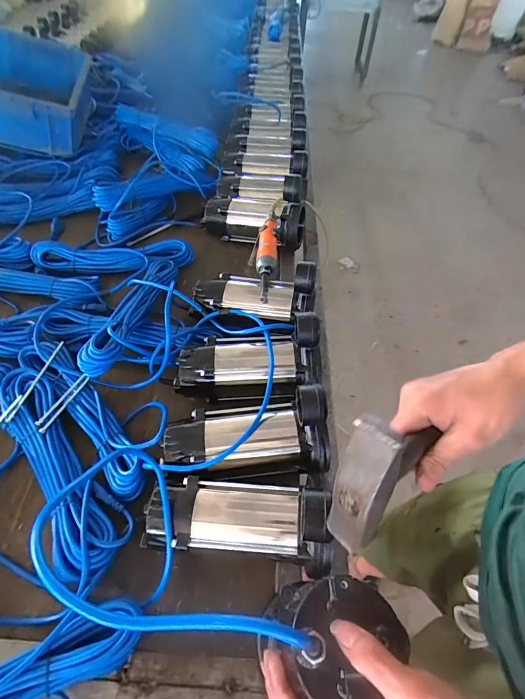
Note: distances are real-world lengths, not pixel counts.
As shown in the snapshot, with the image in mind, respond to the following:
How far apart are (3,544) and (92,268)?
21.68 inches

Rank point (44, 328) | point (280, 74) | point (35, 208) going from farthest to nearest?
1. point (280, 74)
2. point (35, 208)
3. point (44, 328)

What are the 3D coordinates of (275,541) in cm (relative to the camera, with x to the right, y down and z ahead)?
(1.6, 23.6, 45.7)

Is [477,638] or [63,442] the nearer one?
[477,638]

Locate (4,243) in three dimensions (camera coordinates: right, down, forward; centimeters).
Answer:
(-58.1, -23.8, 84.0)

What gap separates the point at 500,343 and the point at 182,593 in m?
1.915

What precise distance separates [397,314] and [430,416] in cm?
167.8

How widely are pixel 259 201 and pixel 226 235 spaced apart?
0.115 metres

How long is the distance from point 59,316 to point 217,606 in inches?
22.41

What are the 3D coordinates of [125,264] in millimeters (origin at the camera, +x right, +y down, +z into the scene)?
(-309, -193, 839)

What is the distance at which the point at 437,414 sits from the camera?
0.303m

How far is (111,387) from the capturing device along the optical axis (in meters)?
0.639

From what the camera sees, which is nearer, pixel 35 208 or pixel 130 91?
pixel 35 208

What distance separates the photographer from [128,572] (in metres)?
0.498

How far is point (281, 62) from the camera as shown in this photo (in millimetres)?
1512

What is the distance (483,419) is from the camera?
0.957ft

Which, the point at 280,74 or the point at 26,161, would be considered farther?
the point at 280,74

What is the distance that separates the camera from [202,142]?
1067mm

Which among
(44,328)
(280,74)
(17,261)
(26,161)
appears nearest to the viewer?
(44,328)

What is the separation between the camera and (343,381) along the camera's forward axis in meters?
1.732

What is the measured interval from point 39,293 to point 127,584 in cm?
59.5

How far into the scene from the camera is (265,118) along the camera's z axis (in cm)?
121.7

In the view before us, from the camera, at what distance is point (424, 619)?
1073mm
